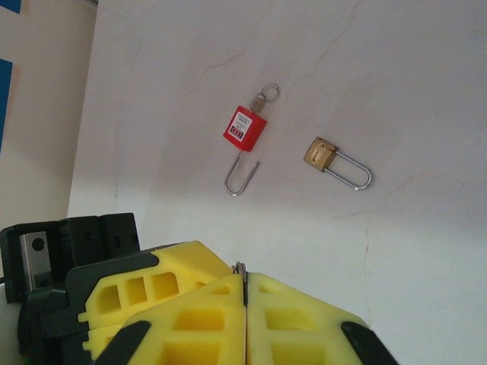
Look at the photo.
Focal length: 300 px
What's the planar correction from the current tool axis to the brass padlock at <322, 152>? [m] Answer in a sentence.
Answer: The gripper should go 0.080 m right and 0.039 m down.
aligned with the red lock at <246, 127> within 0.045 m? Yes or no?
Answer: yes
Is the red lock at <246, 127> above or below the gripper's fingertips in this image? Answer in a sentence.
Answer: The red lock at <246, 127> appears above the gripper's fingertips in the image.
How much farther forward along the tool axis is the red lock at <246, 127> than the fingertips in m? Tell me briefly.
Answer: About 0.287 m along the axis.
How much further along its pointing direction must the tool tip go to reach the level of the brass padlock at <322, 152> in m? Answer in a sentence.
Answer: It's 0.223 m.
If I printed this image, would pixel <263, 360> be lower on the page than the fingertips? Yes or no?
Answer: Yes.
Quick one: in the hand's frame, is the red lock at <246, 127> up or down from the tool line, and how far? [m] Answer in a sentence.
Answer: The gripper's vertical error to the red lock at <246, 127>, expressed in its own frame, is 0.032 m down.
